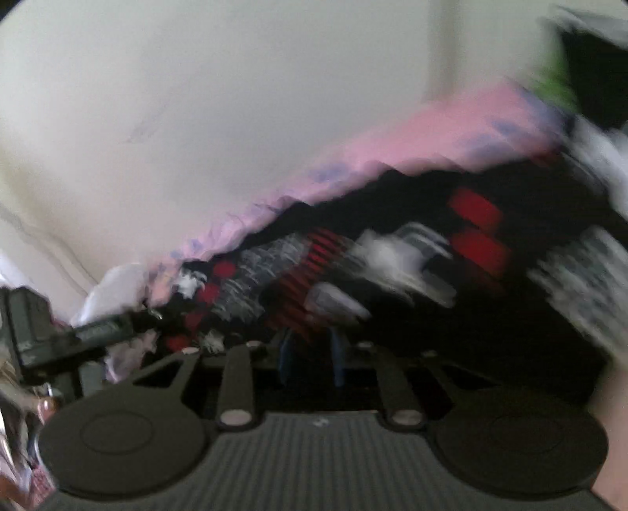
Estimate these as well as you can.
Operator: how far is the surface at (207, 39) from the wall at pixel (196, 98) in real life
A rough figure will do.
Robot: The distance is about 7cm.
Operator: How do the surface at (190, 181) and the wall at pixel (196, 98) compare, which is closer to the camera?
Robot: I'd say the wall at pixel (196, 98).
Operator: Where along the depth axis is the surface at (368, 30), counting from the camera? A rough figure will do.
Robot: Close to 20cm.
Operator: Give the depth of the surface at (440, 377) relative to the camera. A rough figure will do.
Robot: Close to 7cm.
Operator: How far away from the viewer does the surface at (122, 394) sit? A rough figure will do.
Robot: I'd say 5cm.
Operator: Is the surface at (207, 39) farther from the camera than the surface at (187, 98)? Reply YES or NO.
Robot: NO.
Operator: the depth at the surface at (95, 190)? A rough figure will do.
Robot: Its depth is about 38cm.
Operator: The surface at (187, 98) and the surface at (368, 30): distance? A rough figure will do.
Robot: They're about 21cm apart.
